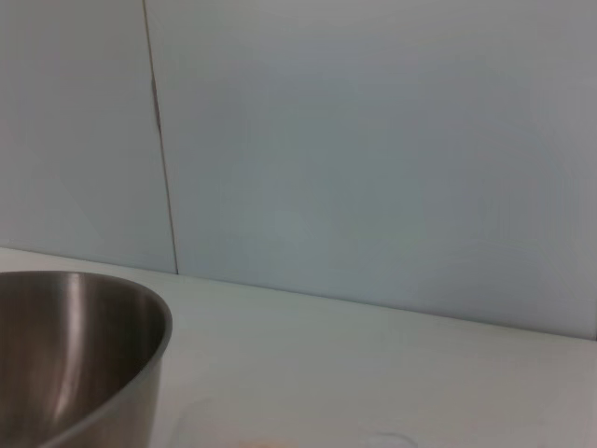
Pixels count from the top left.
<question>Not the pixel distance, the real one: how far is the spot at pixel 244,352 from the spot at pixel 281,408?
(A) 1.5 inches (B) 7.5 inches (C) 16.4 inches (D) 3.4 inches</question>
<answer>D</answer>
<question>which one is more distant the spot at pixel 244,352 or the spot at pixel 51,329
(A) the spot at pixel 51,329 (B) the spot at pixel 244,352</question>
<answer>B</answer>
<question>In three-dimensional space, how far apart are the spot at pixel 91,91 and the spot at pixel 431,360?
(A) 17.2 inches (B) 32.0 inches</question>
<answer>A</answer>
